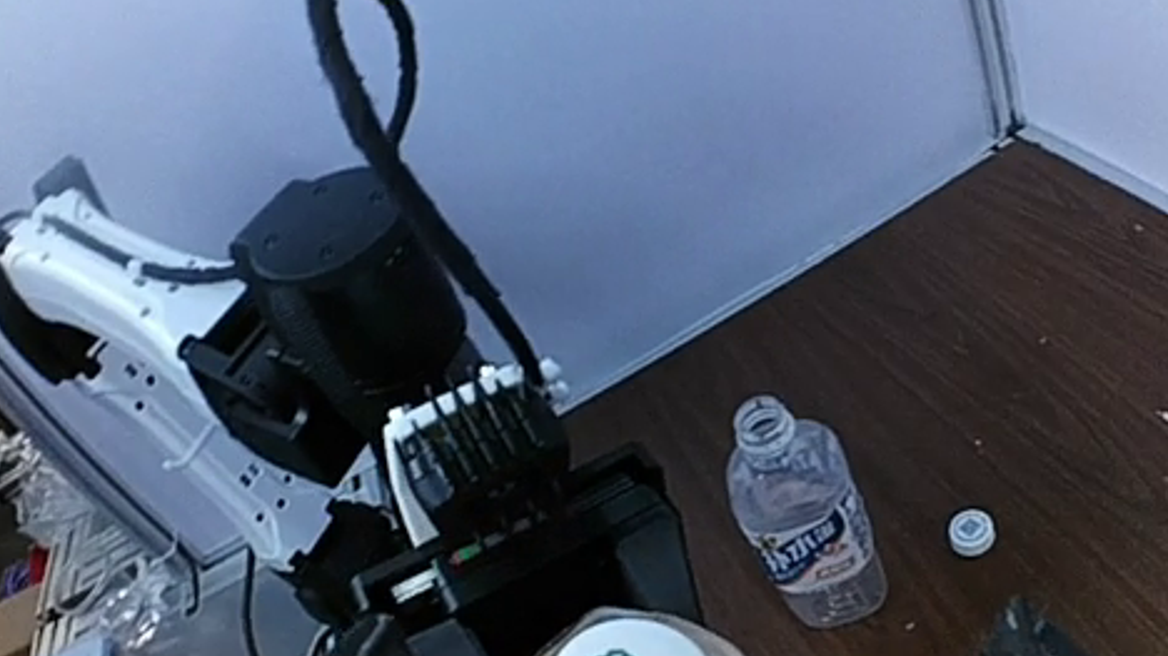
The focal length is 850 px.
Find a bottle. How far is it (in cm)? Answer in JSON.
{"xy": [792, 495], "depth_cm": 42.8}
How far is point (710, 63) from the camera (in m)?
0.746
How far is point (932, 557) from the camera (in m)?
0.519
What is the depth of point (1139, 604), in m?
0.431
